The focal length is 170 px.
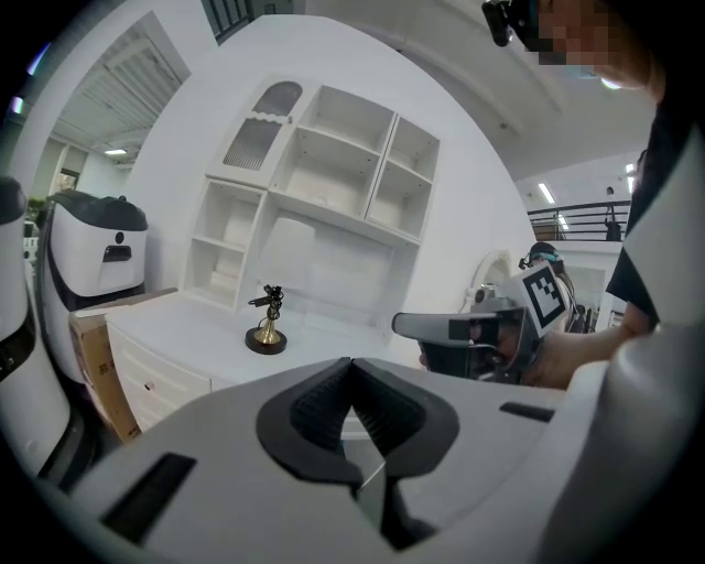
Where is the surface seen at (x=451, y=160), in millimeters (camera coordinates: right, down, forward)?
(743, -917, 993)

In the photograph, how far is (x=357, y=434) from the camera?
332 mm

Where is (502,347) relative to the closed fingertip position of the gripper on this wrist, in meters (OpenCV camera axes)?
(0.142, 0.014, 0.016)

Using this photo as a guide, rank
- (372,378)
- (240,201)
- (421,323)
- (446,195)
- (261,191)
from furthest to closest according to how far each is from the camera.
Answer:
(446,195) > (240,201) > (261,191) > (421,323) > (372,378)

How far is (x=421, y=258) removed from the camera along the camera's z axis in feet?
3.371

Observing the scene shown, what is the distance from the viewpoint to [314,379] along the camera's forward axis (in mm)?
77

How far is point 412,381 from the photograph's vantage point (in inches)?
2.87

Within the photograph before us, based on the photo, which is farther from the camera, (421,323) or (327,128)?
(327,128)

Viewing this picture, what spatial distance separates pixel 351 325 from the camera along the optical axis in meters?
0.891

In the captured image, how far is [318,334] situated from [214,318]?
40.4cm

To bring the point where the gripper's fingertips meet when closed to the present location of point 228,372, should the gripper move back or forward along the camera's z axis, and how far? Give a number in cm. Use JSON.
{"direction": "forward", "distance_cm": 18.6}

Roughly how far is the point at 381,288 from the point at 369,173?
62.8cm

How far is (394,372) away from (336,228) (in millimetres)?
861

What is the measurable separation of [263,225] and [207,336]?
19.06 inches

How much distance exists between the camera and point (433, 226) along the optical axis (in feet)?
3.344

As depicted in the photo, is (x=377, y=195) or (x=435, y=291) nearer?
(x=377, y=195)

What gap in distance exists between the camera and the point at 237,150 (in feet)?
1.602

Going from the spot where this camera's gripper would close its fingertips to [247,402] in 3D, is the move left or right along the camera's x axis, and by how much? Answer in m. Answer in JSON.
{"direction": "left", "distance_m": 0.052}

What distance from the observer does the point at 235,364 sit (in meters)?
0.332

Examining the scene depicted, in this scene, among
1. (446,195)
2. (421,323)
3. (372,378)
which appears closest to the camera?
(372,378)

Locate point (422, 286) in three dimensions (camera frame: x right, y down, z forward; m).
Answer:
(0.458, 0.043, 1.055)

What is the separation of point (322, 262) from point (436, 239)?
0.768 meters

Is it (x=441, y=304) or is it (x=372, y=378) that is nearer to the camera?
(x=372, y=378)

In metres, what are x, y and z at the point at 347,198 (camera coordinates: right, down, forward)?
(-0.032, -0.449, 0.858)

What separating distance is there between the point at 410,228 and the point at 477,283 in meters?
0.802

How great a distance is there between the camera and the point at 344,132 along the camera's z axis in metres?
0.797

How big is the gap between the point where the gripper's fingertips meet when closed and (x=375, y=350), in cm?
61.9
